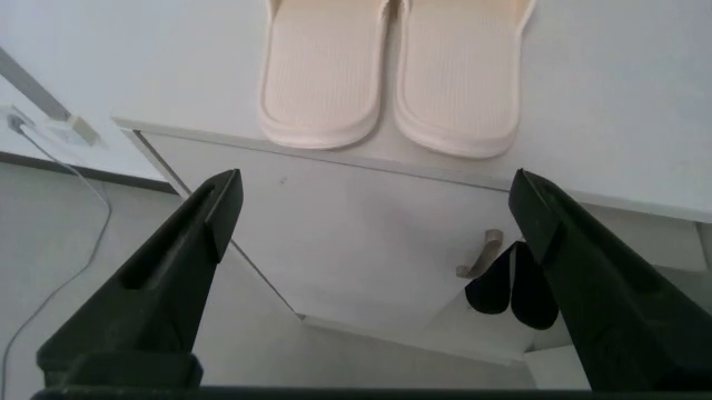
Input: How far is the spot at pixel [147, 226] located from the spot at pixel [185, 173]? Answer in centimetres. Roughly is fine.
Output: Approximately 69 cm
Input: Find the depth of the spot at pixel [257, 132]. Answer in centimetres. Roughly is fine.
Output: Approximately 24 cm
Input: between the spot at pixel [185, 173] and the spot at pixel [147, 226] which is further from camera
Output: The spot at pixel [147, 226]
